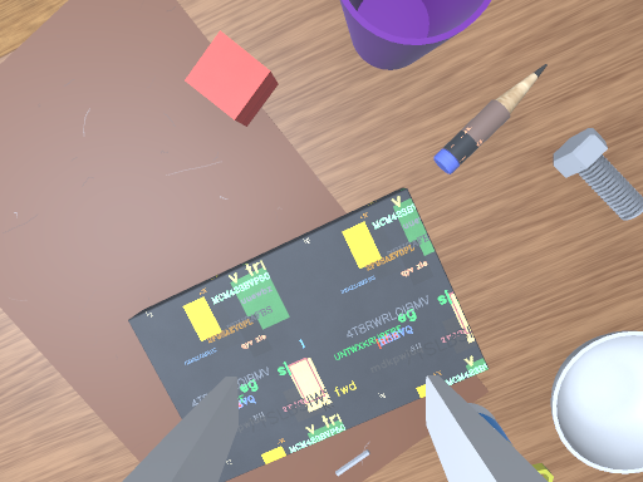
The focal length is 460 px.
i need the depth for the nut at (544,471)
A rough figure will do. Use a full sentence.
Measured from the camera, the nut at (544,471) is 36 cm away.
please estimate depth for the bowl at (603,402)
A rough figure will do. Use a full sentence.
The bowl at (603,402) is at a depth of 36 cm.
How far would I have to move to get from the bowl at (603,402) to the box at (315,332) in a straight line? A rough figure will do. Use a full sentence.
The straight-line distance between the bowl at (603,402) and the box at (315,332) is 23 cm.
Can you tell how far the bolt at (598,172) is from the camera? A rough figure will do. Use a full sentence.
The z-distance from the camera to the bolt at (598,172) is 32 cm.
